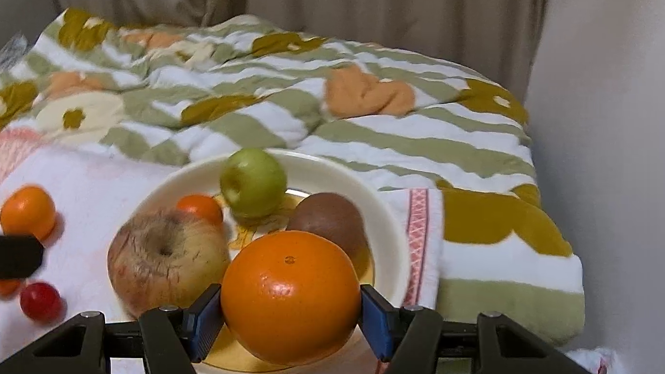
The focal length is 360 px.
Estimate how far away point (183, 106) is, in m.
0.790
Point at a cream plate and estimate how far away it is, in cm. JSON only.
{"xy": [311, 175], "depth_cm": 29.5}
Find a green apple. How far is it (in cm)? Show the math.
Location: (252, 179)
Edge pixels: (236, 152), (270, 213)
Size in pixels = sqrt((270 - 236)^2 + (213 - 152)^2) = 70 px
Actual size: about 5.2 cm
Depth = focal length * actual size / size in pixels = 360 * 5.2 / 70 = 26.7 cm
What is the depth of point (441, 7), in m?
1.066
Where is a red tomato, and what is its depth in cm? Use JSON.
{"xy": [40, 299], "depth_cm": 20.6}
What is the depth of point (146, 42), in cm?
103.8
